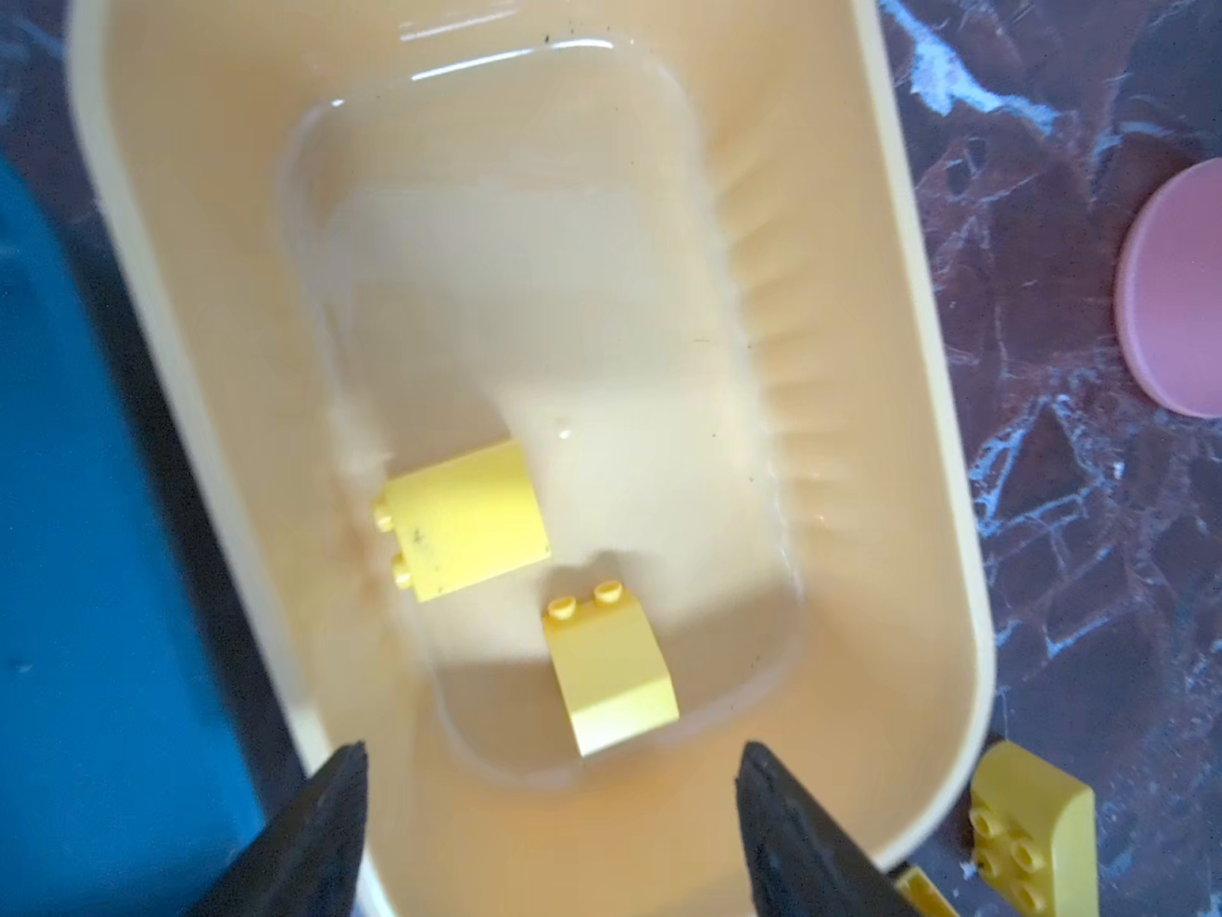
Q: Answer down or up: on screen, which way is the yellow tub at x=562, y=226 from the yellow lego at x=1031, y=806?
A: Up.
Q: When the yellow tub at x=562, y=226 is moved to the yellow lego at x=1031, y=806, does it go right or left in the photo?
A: Right.
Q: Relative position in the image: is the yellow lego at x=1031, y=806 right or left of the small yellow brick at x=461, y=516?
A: Right.
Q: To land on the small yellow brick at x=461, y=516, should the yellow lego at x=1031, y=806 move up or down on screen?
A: Up.
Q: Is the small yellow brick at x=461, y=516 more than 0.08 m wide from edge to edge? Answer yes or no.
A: No.
